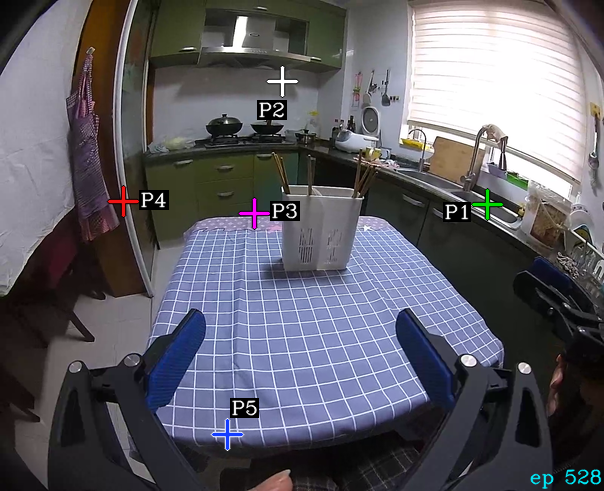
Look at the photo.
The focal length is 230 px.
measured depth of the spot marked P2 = 196.2 cm
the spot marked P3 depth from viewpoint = 200.5 cm
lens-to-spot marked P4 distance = 94.5 cm
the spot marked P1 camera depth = 89.5 cm
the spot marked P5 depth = 18.5 cm
